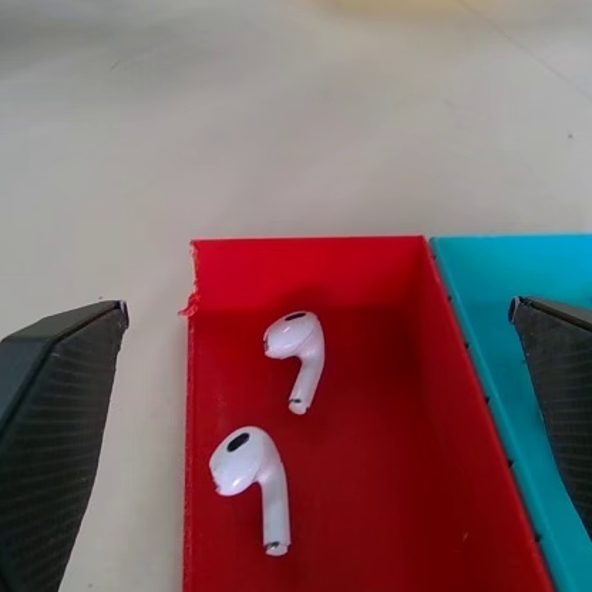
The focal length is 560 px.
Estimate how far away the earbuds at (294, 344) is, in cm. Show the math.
Real size ≈ 2.6 cm
Edges: (283, 318), (315, 389)
Apparent size = sqrt((315 - 283)^2 + (389 - 318)^2) = 78 px
Depth = focal length * real size / apparent size = 560 * 2.6 / 78 = 18.7 cm
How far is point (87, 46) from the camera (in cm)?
32.0
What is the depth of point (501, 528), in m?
0.141
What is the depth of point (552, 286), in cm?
21.4
